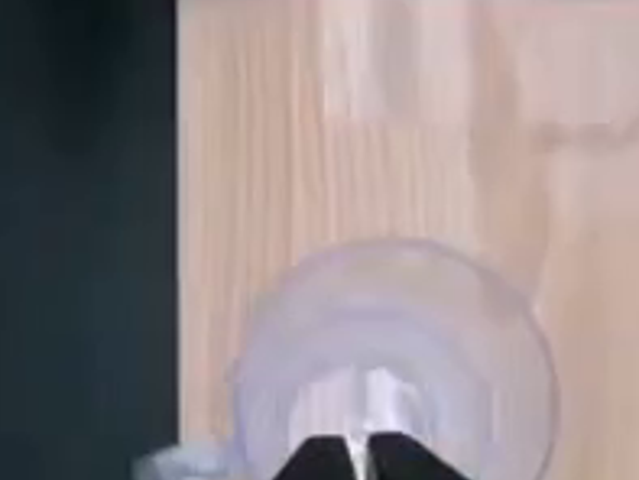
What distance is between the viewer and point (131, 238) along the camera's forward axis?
0.369 m

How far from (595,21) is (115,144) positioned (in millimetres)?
171

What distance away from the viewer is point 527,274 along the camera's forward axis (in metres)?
0.335

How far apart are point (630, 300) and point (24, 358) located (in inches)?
7.90

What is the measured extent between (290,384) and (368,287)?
0.128 ft

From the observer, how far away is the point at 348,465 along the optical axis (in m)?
0.095

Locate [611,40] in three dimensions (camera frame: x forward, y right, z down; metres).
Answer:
(0.360, 0.097, -0.066)

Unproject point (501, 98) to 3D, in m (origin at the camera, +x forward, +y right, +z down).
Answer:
(0.349, 0.058, -0.046)

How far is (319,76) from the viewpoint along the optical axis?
0.343m

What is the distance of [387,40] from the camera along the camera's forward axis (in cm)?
35.1

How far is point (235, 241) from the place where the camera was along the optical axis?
1.067ft

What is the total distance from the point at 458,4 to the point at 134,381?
6.58 inches

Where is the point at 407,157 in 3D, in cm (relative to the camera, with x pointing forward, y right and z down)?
(33.9, 2.7, -2.6)

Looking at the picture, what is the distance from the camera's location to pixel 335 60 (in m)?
0.345

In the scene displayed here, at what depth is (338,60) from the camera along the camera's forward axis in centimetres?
34.6

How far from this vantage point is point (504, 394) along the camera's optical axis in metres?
0.324

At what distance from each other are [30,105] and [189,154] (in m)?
0.082
